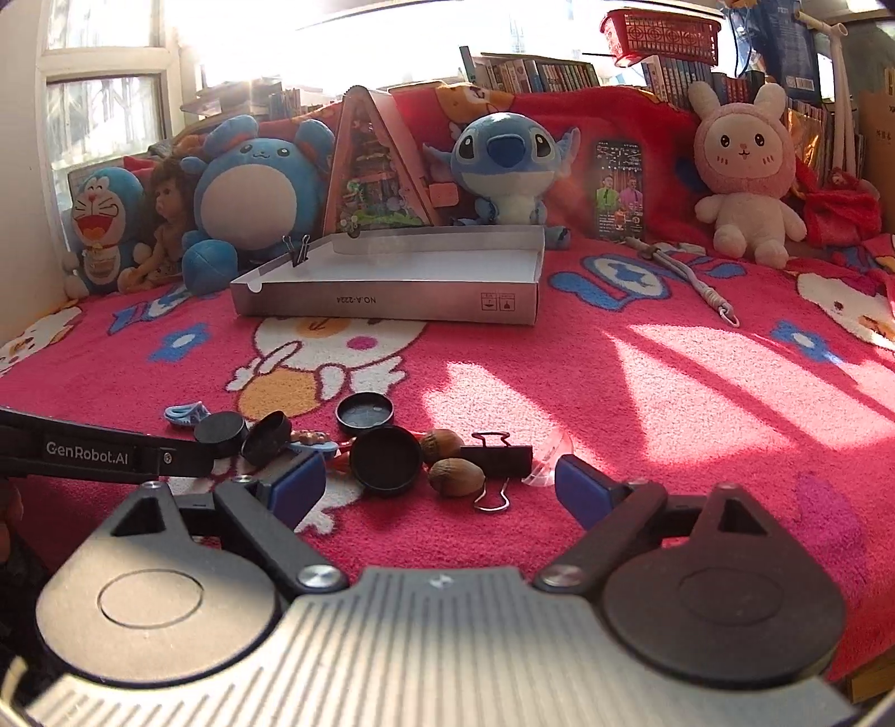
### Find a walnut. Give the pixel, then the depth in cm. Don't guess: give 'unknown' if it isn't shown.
(x=456, y=477), 17 centimetres

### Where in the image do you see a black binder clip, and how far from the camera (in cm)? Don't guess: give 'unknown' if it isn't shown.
(x=497, y=461), 18 centimetres

